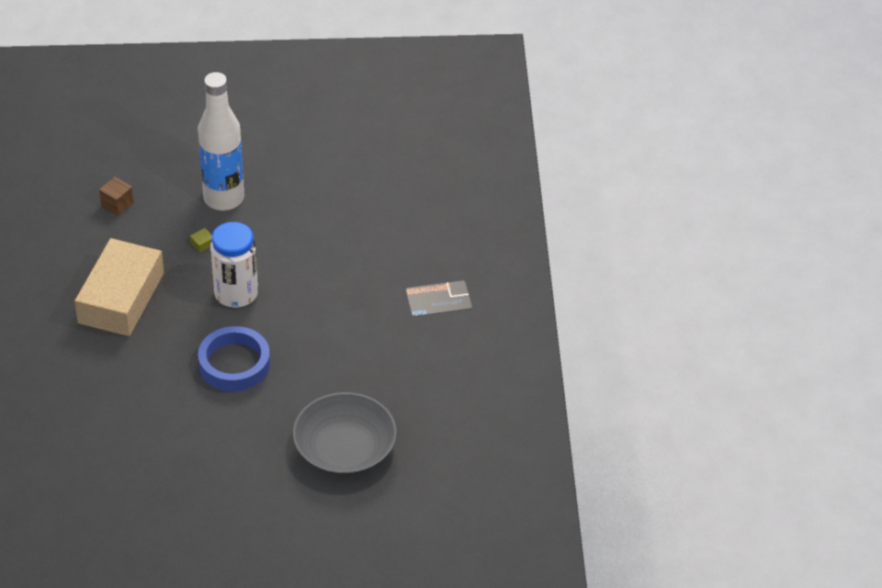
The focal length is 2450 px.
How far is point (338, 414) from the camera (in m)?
3.313
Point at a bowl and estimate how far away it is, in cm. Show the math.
Location: (344, 432)
Endpoints: (293, 432), (395, 432)
Apparent span = 395 - 293 = 102 px
True span ≈ 13.6 cm
Depth = focal length · true span / apparent span = 2450 · 13.6 / 102 = 326.7 cm
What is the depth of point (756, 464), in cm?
433.7
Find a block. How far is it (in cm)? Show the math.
Location: (116, 196)
Endpoints: (101, 187), (131, 204)
Apparent span = √((131 - 101)² + (204 - 187)²) = 34 px
True span ≈ 5.0 cm
Depth = focal length · true span / apparent span = 2450 · 5.0 / 34 = 360.3 cm
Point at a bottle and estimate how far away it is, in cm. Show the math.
Location: (220, 148)
Endpoints: (199, 142), (240, 140)
Apparent span = √((240 - 199)² + (142 - 140)²) = 41 px
True span ≈ 5.8 cm
Depth = focal length · true span / apparent span = 2450 · 5.8 / 41 = 346.6 cm
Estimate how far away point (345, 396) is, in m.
3.312
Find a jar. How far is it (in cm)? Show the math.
Location: (234, 265)
Endpoints: (231, 222), (236, 306)
Apparent span = √((236 - 231)² + (306 - 222)²) = 84 px
True span ≈ 12.4 cm
Depth = focal length · true span / apparent span = 2450 · 12.4 / 84 = 361.7 cm
